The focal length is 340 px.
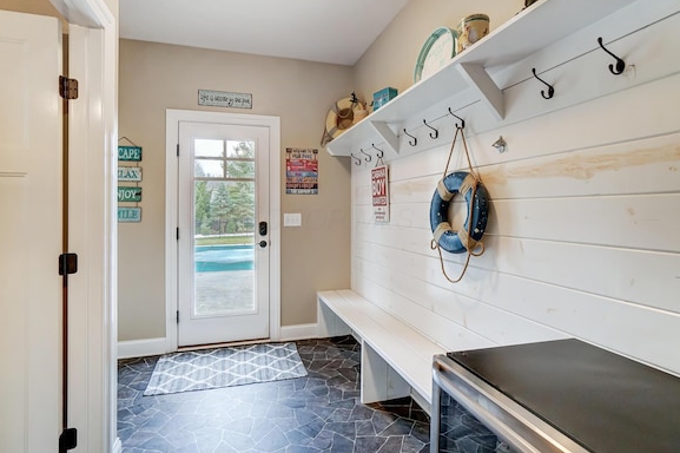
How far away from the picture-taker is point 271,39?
9.42ft

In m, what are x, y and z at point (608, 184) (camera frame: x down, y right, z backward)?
(-0.13, 0.82, -1.06)

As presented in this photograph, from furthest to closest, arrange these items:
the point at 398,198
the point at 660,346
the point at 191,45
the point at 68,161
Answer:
the point at 191,45
the point at 398,198
the point at 68,161
the point at 660,346

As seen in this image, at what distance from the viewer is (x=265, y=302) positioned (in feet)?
10.6

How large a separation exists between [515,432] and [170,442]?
1.88 metres

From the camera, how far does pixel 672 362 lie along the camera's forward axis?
2.93 ft

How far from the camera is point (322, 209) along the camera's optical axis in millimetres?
3359

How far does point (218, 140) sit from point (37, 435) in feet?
7.68

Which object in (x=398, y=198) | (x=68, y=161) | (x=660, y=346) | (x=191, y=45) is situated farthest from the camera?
(x=191, y=45)

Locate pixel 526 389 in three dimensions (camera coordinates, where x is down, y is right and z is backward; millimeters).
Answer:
(374, 428, -802)

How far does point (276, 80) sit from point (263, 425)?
2809mm

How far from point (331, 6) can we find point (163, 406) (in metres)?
2.92

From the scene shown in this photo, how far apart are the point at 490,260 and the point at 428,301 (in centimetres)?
61

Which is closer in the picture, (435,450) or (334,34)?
(435,450)

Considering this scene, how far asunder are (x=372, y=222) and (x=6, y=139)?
7.43 feet

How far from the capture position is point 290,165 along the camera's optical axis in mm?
3263

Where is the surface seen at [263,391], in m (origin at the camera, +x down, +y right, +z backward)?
(1.13, -0.53, -2.40)

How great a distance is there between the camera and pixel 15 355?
138cm

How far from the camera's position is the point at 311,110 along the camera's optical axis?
332cm

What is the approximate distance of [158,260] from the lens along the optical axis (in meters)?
2.97

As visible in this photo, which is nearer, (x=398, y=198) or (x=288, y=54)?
(x=398, y=198)

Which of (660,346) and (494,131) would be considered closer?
(660,346)

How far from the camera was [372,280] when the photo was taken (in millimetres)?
2918
